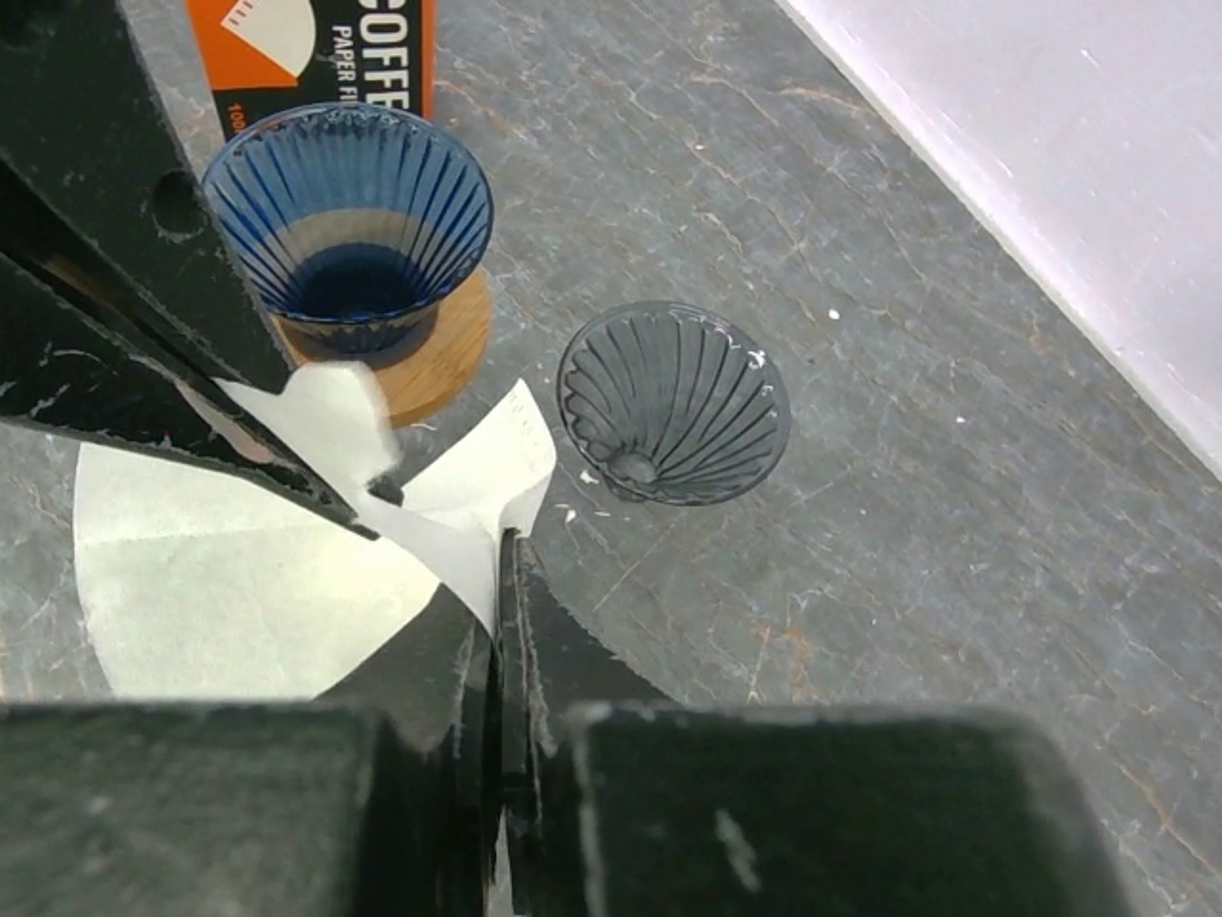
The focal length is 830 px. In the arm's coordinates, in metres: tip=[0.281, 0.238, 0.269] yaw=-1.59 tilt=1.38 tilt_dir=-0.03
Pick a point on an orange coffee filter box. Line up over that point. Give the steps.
Orange coffee filter box: pixel (294, 52)
Where the gripper would land: (446, 766)
Gap right in the image ≈ -0.107 m
Gap up in the image ≈ 0.386 m
Image right, in the arm's axes = (cos(yaw), sin(yaw)) = (cos(-1.59), sin(-1.59)) = (-0.019, -1.000)
Image up, in the arm's axes = (-sin(yaw), cos(yaw)) = (1.000, -0.019)
Move = gap right * image right + gap up * image up = -0.107 * (-0.019, -1.000) + 0.386 * (1.000, -0.019) = (0.388, 0.100) m
New position = tip + move = (0.281, 0.238) + (0.388, 0.100) = (0.669, 0.338) m
Distance to move = sqrt(0.388^2 + 0.100^2) = 0.401 m
Lined up before the move (within 0.02 m)? 0.401 >= 0.02, so no
